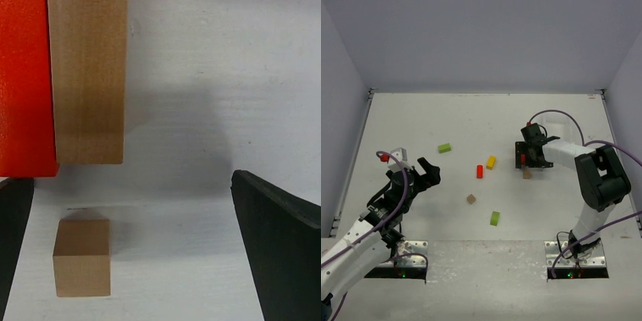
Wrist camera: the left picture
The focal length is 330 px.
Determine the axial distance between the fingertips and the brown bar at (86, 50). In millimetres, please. 6 mm ahead.
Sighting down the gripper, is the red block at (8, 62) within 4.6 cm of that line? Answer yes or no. no
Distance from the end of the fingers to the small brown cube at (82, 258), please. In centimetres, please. I estimate 4.3 cm.
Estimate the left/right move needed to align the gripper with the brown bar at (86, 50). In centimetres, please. I'd say 1.5 cm to the left.
